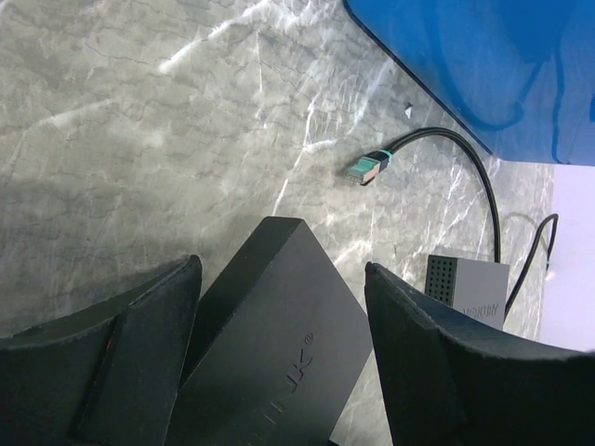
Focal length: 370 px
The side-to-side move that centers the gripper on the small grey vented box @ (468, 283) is 6 in right.
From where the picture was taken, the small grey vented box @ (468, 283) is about 13 in away.
